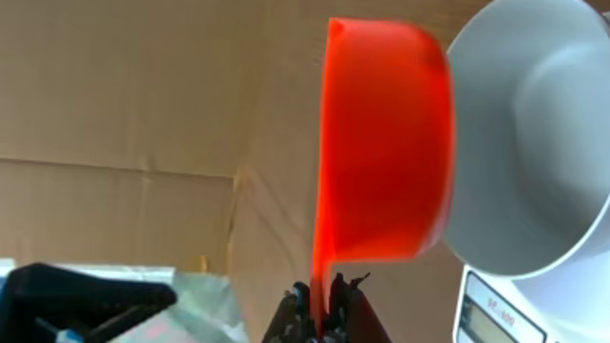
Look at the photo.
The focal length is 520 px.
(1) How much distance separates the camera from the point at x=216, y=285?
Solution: 1108 mm
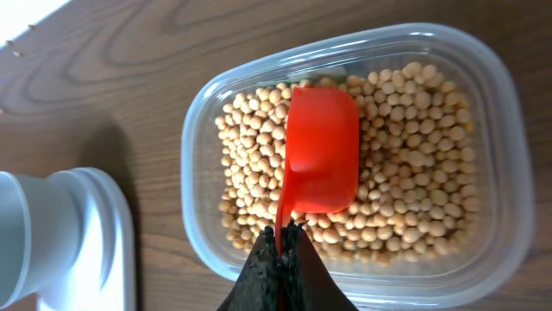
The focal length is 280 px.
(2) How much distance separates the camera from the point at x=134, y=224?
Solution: 294 mm
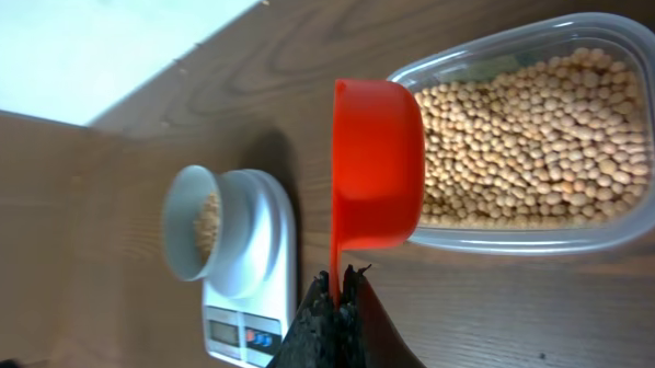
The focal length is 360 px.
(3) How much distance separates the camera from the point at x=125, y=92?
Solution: 773 mm
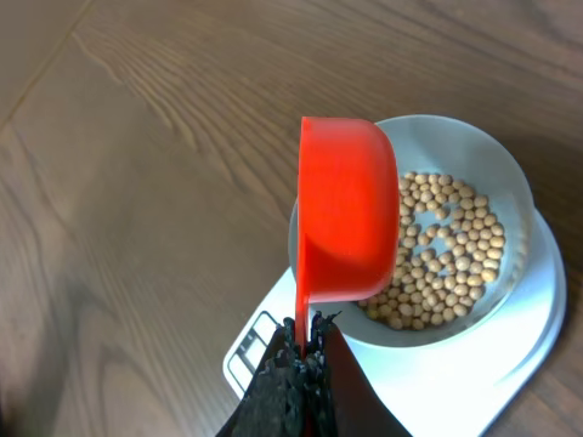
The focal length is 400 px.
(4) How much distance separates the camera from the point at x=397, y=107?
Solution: 314 mm
